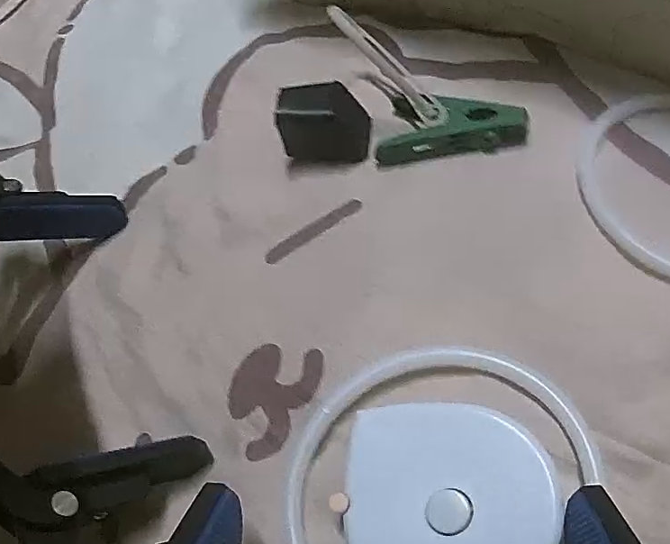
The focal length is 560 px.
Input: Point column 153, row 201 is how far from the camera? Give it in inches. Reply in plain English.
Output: The z-distance from the camera to point column 153, row 201 is 8.4 in.
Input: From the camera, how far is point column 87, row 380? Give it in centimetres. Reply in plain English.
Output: In camera coordinates, point column 87, row 380 has a depth of 17.7 cm.
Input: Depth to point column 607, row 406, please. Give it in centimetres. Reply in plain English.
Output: Looking through the camera, point column 607, row 406 is about 12.3 cm away.
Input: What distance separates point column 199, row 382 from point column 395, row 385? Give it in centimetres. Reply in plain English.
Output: The distance from point column 199, row 382 to point column 395, row 385 is 6.1 cm.
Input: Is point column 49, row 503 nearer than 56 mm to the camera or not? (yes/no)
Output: No.
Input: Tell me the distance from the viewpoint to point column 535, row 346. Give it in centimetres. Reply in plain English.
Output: Point column 535, row 346 is at a depth of 13.8 cm.
